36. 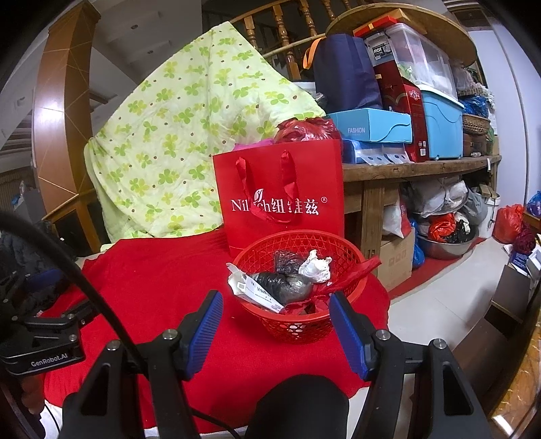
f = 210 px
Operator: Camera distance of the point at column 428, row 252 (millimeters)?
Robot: 1043 millimetres
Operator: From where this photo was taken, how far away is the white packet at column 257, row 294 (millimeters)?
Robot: 303 millimetres
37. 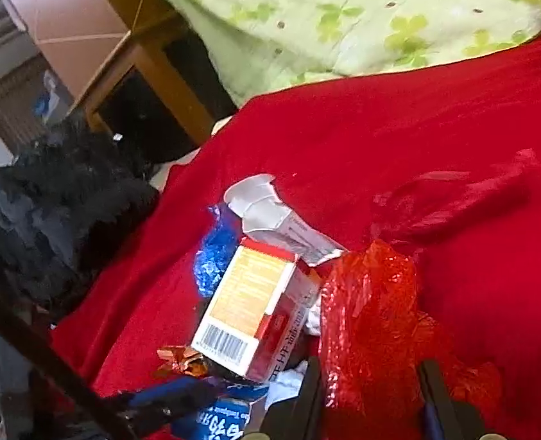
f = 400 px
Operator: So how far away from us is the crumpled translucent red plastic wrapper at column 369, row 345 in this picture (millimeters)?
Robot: 120 millimetres
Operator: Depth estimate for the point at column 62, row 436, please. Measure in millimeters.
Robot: 177 millimetres
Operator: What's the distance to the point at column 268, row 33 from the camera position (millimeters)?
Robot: 843 millimetres
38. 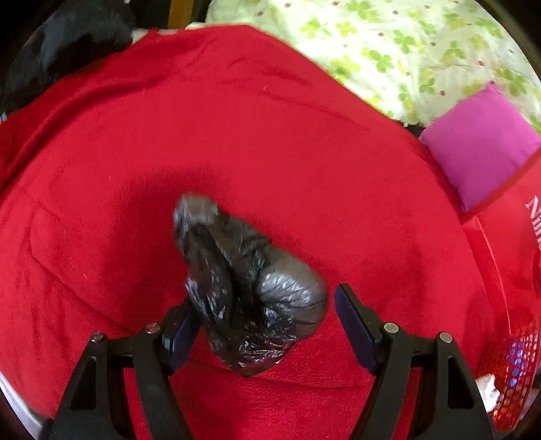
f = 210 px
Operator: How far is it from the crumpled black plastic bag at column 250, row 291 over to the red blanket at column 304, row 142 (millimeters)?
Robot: 207 millimetres
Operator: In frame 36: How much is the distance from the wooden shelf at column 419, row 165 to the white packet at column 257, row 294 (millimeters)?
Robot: 740 millimetres
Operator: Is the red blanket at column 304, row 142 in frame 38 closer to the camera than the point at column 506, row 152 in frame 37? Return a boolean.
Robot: true
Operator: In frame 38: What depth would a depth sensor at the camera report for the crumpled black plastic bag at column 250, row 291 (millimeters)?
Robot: 97 millimetres
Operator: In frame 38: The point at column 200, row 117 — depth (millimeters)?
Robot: 219 millimetres
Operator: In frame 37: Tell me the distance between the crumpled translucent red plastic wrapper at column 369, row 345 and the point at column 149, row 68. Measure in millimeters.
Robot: 1062 millimetres
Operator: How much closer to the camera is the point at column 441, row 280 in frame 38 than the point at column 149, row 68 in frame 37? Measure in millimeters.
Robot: 804 millimetres
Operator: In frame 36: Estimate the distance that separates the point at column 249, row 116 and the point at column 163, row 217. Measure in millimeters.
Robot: 710 millimetres
